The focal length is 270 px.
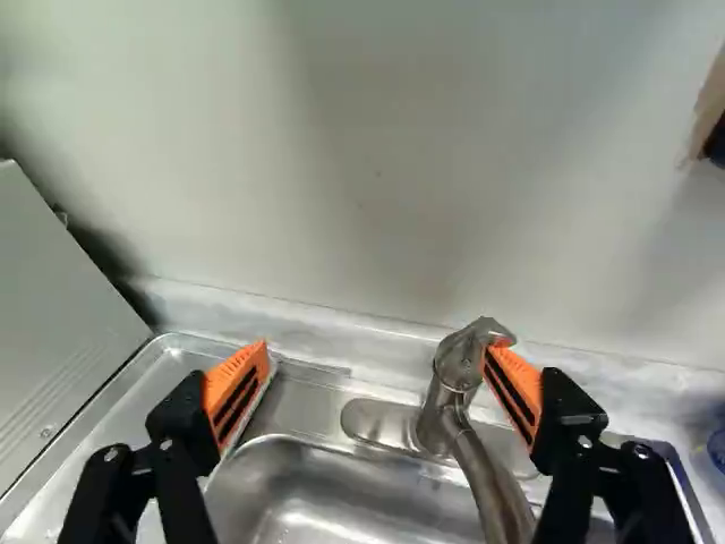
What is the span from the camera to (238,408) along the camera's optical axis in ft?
0.470

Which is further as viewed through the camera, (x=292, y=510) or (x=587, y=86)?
(x=292, y=510)

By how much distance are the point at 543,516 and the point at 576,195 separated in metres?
0.245

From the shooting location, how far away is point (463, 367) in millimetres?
239

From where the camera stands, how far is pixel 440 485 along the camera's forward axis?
33.6 cm

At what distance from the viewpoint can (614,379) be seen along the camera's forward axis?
33.4cm

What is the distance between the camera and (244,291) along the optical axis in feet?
1.416

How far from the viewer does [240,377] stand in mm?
143

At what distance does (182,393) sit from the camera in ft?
0.396

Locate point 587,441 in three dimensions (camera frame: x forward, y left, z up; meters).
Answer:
(0.104, -0.084, -0.061)

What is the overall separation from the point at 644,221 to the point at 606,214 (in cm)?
3.2

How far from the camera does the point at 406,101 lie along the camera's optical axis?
21.7 cm

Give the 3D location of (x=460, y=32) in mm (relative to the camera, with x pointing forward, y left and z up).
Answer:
(182, -60, 173)

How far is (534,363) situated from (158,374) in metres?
0.566

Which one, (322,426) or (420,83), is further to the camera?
(322,426)

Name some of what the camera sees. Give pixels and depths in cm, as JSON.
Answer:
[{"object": "tap", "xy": [459, 365], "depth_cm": 24.0}]

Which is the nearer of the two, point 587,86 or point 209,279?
point 587,86

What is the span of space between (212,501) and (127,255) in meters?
0.394
